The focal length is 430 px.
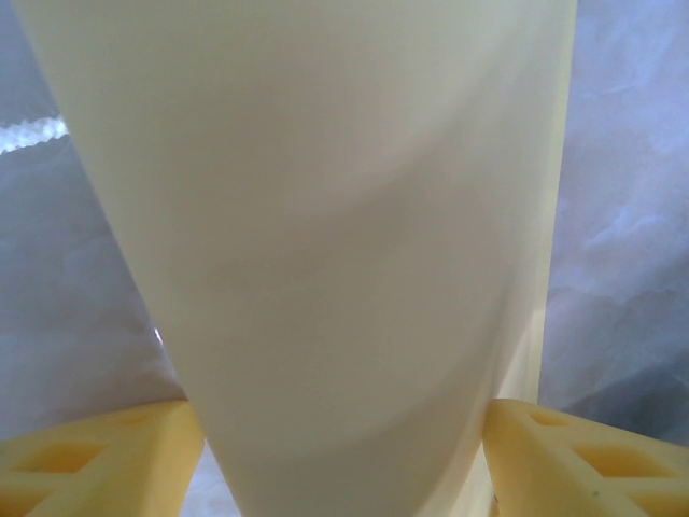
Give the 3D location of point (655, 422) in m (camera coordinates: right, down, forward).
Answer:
(0.118, 0.059, 0.155)

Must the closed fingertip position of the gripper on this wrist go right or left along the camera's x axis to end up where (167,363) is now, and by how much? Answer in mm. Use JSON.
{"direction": "left", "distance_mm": 34}

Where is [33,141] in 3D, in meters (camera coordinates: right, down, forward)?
(-0.044, -0.017, 0.060)

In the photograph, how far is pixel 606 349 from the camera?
0.411 ft

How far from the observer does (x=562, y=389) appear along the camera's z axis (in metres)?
0.128

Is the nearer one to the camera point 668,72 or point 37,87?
point 37,87

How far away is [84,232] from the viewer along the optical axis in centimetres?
6.8

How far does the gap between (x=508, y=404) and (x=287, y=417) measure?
0.045m

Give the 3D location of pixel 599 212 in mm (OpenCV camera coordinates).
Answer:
(62, -12, 99)

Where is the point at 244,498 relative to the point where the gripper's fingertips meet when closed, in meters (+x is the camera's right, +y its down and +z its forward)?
(-0.024, 0.024, 0.010)

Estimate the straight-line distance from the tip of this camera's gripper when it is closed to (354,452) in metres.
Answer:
0.009

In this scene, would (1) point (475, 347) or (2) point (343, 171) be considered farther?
(1) point (475, 347)

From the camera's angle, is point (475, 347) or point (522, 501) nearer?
point (522, 501)

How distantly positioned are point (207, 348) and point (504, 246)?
0.209 ft

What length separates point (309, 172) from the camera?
67 millimetres

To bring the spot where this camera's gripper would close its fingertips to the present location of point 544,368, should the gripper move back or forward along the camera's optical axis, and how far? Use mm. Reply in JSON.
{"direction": "forward", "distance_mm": 26}

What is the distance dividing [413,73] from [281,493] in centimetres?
9.3

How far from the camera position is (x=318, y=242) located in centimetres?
7.2

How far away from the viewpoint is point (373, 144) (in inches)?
2.70

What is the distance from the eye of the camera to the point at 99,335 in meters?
0.077

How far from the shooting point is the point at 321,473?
0.095 meters

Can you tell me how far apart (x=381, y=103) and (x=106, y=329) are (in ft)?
0.204

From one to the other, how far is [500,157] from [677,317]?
9.6cm

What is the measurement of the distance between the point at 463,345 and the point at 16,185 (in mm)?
87

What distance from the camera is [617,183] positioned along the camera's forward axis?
0.318ft
